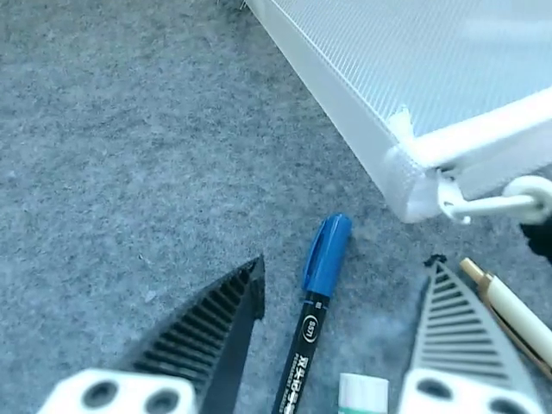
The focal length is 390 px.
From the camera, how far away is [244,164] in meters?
0.213

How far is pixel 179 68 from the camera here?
245mm

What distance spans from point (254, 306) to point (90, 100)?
0.621ft

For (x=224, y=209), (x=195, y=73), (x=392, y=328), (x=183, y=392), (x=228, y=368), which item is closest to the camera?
(x=183, y=392)

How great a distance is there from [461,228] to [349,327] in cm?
7.3

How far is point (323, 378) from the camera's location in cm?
17.4

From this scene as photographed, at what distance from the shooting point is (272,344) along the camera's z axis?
17.9 cm

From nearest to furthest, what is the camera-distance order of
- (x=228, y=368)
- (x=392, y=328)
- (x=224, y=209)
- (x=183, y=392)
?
1. (x=183, y=392)
2. (x=228, y=368)
3. (x=392, y=328)
4. (x=224, y=209)

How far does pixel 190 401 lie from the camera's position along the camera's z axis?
0.236ft

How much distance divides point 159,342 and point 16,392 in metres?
0.142

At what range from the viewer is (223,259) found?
194 millimetres

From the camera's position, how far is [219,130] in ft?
0.733

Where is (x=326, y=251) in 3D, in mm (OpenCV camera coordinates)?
(24, 21, 184)

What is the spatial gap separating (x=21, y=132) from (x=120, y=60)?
7.5 centimetres

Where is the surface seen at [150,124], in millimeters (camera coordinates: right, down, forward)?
(-74, -48, 231)

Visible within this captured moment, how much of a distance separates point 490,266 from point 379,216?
2.18 inches

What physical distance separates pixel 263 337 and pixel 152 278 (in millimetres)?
63

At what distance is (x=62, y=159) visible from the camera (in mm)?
228

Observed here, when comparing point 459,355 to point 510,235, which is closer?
point 459,355

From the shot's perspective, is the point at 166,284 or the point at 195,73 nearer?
the point at 166,284

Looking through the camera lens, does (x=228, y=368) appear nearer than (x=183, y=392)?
No

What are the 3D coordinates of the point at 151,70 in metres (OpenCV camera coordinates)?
(-0.079, -0.086, 0.247)

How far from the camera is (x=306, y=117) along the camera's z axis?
22.1 cm
